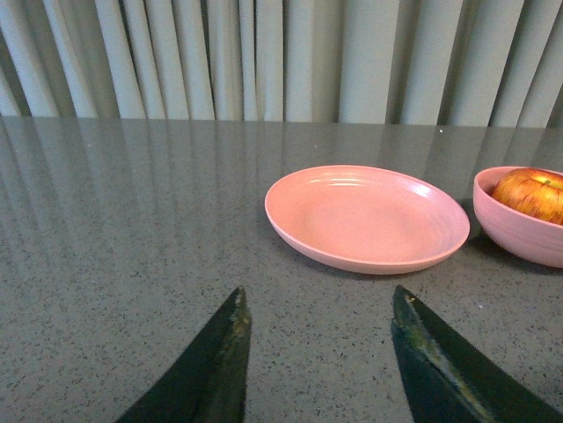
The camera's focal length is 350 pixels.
Q1. How far forward along the approach axis does the round red-and-yellow streaked apple sit relative to the gripper's fingertips?
A) 55mm B) 365mm C) 104mm D) 195mm
A1. D)

Q2. Is the bowl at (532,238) on the left or right of the gripper as seen in the photo?
A) right B) left
A2. A)

Q3. What lateral offset do the fingertips have to make up to be aligned with the plate at (362,219)?
A) left by 75mm B) right by 75mm
A3. B)

Q4. lateral delta fingertips to the round red-and-yellow streaked apple
A) left by 208mm B) right by 208mm
A4. B)

Q5. How far should the end effector advance along its axis to be level with the plate at (362,219)?
A) 232mm B) 335mm
A5. A)

Q6. The bowl — depth?
A) 271mm B) 1104mm C) 547mm
A6. A)

